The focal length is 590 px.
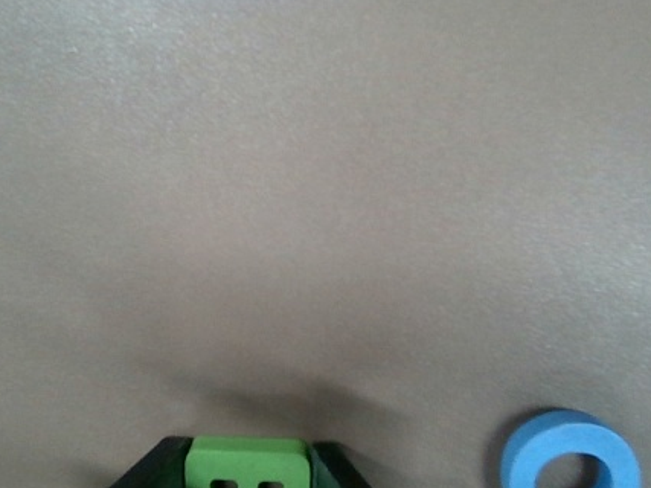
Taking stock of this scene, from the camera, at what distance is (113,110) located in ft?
0.458

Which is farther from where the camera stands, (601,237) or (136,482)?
(601,237)

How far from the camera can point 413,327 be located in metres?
0.148

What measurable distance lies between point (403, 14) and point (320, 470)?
0.357 ft

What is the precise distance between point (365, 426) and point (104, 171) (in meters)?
0.091

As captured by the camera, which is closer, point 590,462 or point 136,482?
point 136,482

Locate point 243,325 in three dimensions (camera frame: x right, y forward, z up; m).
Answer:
(-0.021, 0.146, -0.020)

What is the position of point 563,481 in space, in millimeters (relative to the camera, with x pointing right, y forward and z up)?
(61, 154, -61)

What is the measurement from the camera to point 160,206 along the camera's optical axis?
14.3 centimetres

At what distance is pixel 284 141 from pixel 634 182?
8.5 cm

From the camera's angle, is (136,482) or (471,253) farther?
(471,253)

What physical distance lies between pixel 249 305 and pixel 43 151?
0.063 m

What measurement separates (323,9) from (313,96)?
0.065 ft

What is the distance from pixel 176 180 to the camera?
142mm

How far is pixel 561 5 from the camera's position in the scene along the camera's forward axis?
141mm

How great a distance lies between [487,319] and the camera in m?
0.149

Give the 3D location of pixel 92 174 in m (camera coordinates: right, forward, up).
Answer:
(-0.057, 0.141, 0.017)

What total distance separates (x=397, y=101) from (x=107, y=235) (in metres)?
0.077

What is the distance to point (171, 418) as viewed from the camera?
14.8 cm

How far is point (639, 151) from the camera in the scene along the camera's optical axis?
0.478 ft

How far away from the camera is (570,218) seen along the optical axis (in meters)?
0.147
